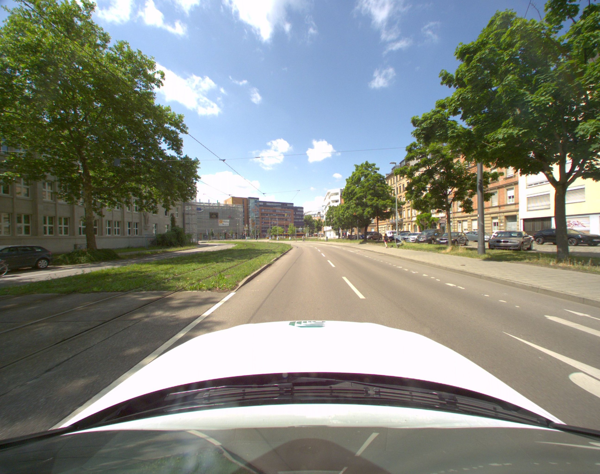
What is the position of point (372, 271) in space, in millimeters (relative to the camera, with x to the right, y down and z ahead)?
(2883, 1494, 9431)

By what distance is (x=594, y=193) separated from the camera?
20.6 metres

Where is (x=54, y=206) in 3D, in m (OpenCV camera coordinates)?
(-25.76, -2.95, 23.11)

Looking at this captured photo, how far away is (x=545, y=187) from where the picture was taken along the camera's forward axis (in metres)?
24.6

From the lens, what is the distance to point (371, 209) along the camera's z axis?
29.3m

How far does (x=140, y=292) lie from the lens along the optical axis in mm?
6015

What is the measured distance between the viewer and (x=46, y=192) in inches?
986

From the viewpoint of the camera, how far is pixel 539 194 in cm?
2526

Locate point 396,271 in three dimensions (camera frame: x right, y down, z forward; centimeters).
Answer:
(394, 150, 955)

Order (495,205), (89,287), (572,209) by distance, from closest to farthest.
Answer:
(89,287), (572,209), (495,205)

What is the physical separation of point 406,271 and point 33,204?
3258 centimetres

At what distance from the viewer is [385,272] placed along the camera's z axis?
9.20m

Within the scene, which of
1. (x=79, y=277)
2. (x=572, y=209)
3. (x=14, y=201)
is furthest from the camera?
(x=572, y=209)

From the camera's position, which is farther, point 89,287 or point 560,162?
point 560,162

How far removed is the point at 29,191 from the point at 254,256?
23.7 meters

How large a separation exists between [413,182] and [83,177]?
24684mm

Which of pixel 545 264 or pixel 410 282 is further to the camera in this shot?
pixel 545 264

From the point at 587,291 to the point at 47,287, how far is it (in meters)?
14.9

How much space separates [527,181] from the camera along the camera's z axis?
26.5 meters

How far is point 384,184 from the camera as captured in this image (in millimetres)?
30358

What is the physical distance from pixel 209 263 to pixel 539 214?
34.6m

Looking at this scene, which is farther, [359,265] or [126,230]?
[126,230]

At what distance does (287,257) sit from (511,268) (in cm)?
1176
